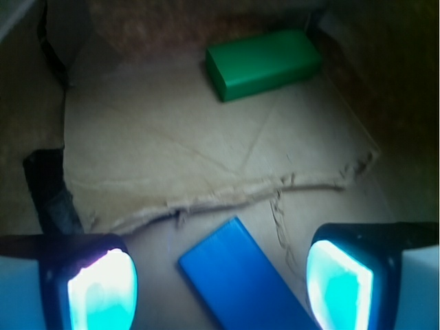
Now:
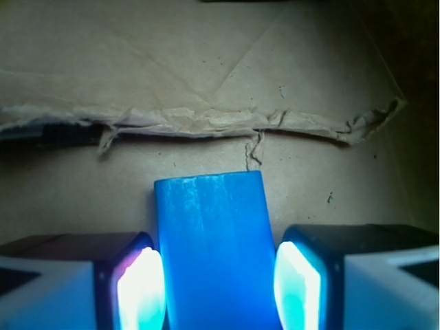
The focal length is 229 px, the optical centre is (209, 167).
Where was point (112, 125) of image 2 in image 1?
[187, 209]
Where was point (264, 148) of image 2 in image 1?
[283, 202]
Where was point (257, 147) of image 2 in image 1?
[278, 202]
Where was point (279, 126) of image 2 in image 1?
[291, 185]
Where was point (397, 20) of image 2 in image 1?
[368, 83]
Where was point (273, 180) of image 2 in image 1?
[293, 223]
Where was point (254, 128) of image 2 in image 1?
[274, 190]
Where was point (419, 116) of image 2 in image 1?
[396, 155]
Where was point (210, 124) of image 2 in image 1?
[244, 194]
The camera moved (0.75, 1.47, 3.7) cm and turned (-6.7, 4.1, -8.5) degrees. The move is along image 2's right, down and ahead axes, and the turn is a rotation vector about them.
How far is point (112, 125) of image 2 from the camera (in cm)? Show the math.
Match in image 1: (187, 209)
Lens distortion: small
Without the rotation = (187, 209) rotated by (6.7, -4.1, 8.5) degrees = (167, 177)
Parallax in x = 167 − 112 = 55 px
Pixels from centre = 167 − 209 = -42 px
Depth = (focal length × move right − pixels from centre × move ahead) ÷ parallax = (229 × 0.75 − (-42) × 3.7) ÷ 55 = (171.75 − (-155.4)) ÷ 55 = 327.15 ÷ 55 = 5.9 cm
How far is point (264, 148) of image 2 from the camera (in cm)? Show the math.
Match in image 1: (283, 202)
Lens distortion: small
Without the rotation = (283, 202) rotated by (6.7, -4.1, 8.5) degrees = (261, 184)
Parallax in y = 184 − 148 = 36 px
Pixels from centre = 184 − 167 = 17 px
Depth = (focal length × move down − pixels from centre × move ahead) ÷ parallax = (229 × 1.47 − 17 × 3.7) ÷ 36 = (336.63 − 62.9) ÷ 36 = 273.73 ÷ 36 = 7.6 cm
